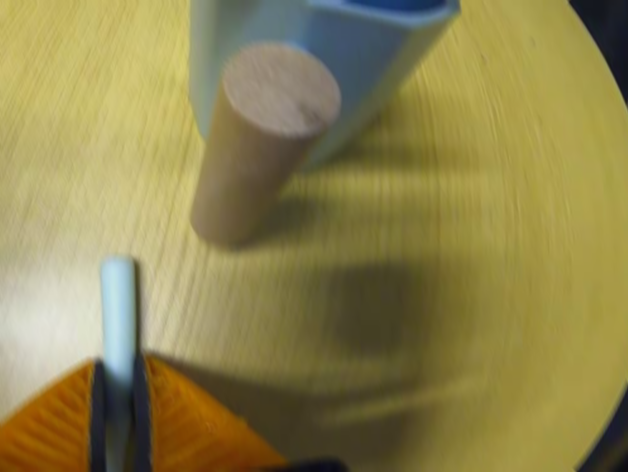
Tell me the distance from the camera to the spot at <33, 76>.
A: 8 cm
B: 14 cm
B
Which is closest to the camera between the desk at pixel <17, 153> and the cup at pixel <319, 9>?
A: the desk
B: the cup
B
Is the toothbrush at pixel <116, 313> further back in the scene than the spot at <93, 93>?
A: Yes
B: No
B
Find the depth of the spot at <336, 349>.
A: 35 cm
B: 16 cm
B
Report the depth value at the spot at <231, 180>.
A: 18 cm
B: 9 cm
B
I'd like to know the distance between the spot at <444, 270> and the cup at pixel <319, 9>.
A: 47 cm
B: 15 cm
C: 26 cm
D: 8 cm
B
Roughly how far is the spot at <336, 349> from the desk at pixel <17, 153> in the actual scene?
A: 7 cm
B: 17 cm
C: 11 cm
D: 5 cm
B
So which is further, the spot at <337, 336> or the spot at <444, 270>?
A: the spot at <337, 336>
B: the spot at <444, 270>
B
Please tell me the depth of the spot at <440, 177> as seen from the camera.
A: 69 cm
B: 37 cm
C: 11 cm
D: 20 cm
D
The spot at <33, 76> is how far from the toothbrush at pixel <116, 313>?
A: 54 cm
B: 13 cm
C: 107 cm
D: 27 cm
B
